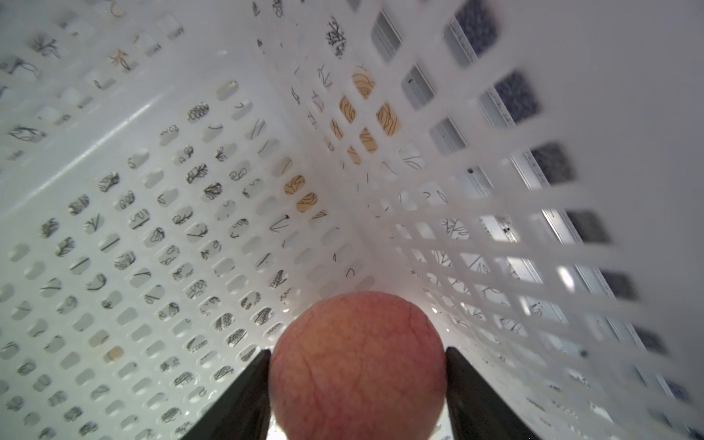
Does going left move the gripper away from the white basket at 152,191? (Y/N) N
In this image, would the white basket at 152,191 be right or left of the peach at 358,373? left
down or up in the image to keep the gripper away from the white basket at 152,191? down
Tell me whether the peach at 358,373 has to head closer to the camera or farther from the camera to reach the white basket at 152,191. farther
